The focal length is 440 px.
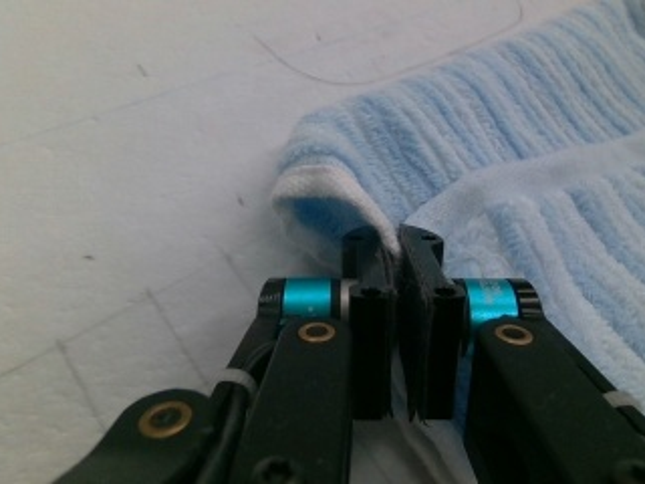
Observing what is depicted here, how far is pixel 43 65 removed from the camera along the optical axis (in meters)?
0.132

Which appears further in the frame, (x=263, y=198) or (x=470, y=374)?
(x=263, y=198)

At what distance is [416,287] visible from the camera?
81 mm

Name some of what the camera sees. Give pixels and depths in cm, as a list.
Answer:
- towel (573,152): 15.2 cm

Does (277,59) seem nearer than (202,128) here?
No

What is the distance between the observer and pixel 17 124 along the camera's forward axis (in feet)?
0.391

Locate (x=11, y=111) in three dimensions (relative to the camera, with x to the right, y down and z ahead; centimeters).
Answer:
(-8.3, -3.5, 12.1)

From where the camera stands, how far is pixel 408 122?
13.5 cm

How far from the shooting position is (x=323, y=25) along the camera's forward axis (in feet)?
0.558

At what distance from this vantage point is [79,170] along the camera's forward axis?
0.116m

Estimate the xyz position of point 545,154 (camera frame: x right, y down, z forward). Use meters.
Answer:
(0.078, -0.031, 0.149)

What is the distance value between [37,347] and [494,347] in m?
0.089

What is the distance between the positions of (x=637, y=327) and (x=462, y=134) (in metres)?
0.076

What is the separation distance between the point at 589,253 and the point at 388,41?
112 mm

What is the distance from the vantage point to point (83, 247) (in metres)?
0.105

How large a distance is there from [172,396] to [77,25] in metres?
0.135

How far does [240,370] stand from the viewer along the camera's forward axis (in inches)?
2.68

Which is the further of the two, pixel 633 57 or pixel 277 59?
pixel 633 57
